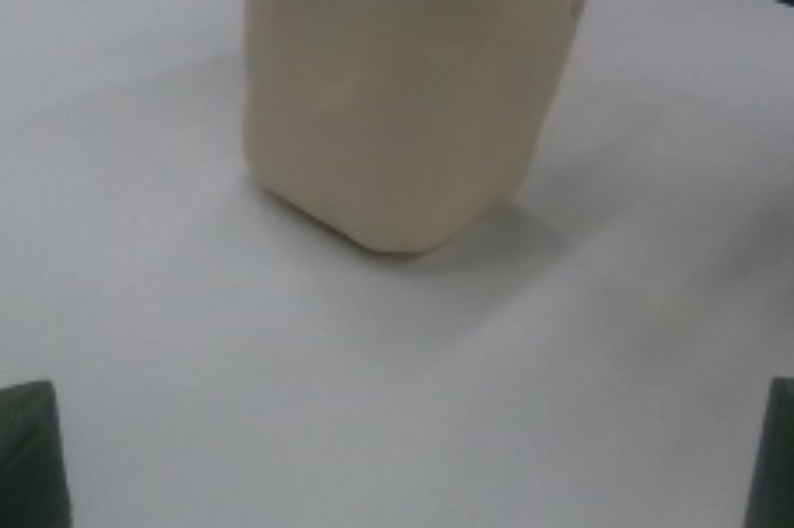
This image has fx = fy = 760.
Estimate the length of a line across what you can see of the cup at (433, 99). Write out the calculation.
Real size ≈ 9.4 cm
Opposite edges: (246, 99), (550, 99)
Size in the image = 550 − 246 = 304 px
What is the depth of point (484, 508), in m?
0.179
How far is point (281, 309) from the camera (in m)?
0.221
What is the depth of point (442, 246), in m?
0.253
